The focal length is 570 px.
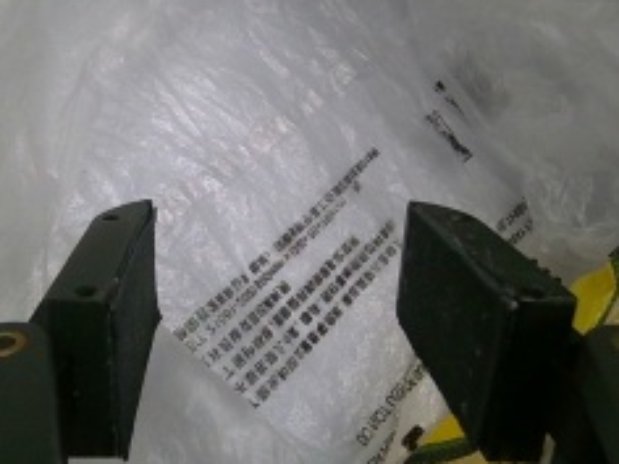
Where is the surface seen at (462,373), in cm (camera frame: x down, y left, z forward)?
(2.2, -2.3, 9.3)

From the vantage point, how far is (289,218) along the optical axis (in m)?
0.178

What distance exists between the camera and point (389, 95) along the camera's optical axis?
0.720ft

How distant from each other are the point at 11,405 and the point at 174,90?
13.7 cm

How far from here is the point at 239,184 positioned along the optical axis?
0.174 m

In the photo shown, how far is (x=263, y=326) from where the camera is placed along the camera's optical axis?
0.159 metres

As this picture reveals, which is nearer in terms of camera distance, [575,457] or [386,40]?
[575,457]

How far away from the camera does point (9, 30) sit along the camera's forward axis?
0.157 meters

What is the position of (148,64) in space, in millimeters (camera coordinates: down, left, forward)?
(-53, 51, 176)

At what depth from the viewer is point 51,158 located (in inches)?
5.90

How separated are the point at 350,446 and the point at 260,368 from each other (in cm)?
3.1

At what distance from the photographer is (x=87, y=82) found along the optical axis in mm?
164

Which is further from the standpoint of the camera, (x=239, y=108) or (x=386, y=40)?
(x=386, y=40)

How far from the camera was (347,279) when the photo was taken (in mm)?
178

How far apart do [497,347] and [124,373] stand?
0.171 ft

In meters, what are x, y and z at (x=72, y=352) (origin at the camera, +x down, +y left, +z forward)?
(0.016, 0.031, 0.072)

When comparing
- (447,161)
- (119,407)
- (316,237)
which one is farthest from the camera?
(447,161)

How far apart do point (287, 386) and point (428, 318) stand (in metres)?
0.062

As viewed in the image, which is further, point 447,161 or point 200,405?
point 447,161

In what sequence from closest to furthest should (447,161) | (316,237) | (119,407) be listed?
1. (119,407)
2. (316,237)
3. (447,161)

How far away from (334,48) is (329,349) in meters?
0.114

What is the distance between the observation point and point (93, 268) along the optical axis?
8.0 centimetres

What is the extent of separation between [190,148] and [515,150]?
13.0 centimetres
